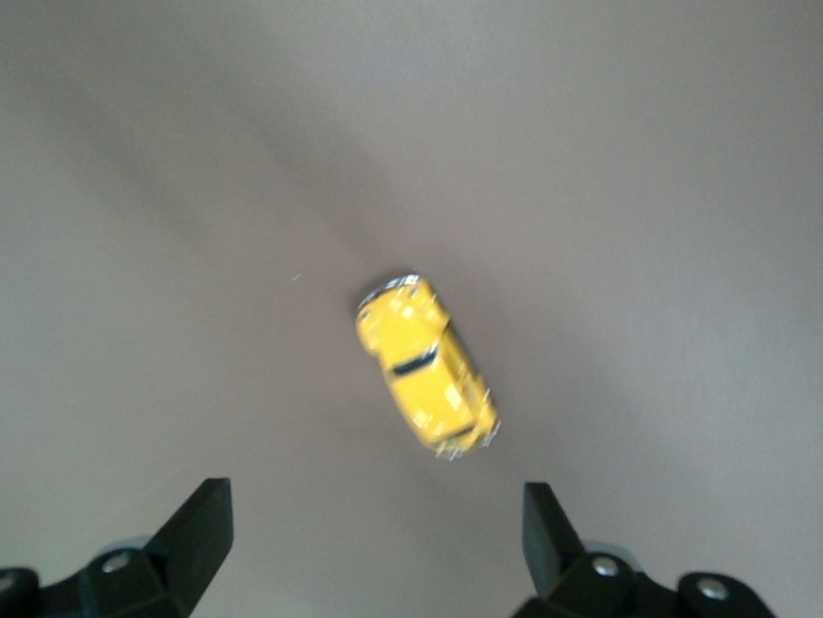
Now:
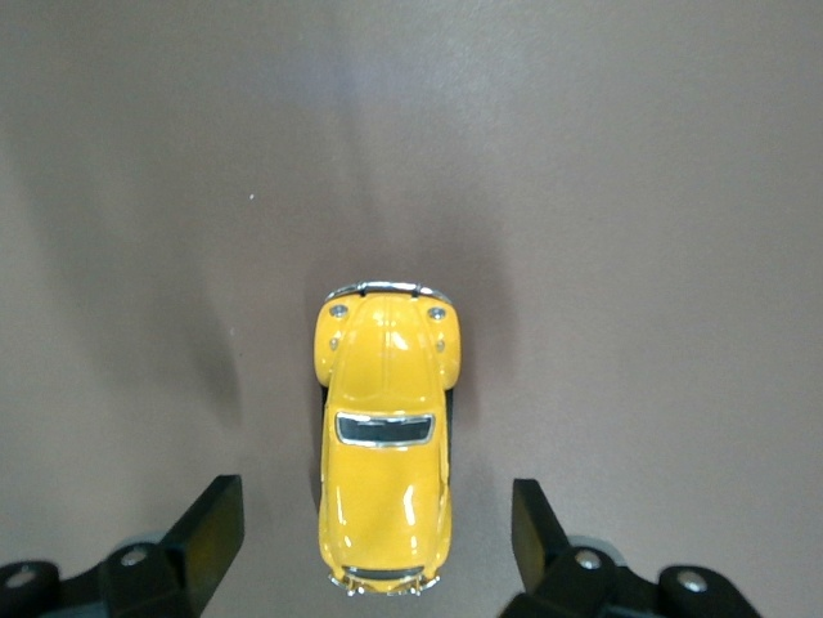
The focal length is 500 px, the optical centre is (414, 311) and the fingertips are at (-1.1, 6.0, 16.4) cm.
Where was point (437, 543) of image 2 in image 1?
[478, 408]
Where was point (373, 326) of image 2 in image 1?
[387, 311]
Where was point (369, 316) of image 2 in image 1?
[384, 307]
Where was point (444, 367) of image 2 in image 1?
[434, 318]
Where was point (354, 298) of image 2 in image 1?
[372, 302]
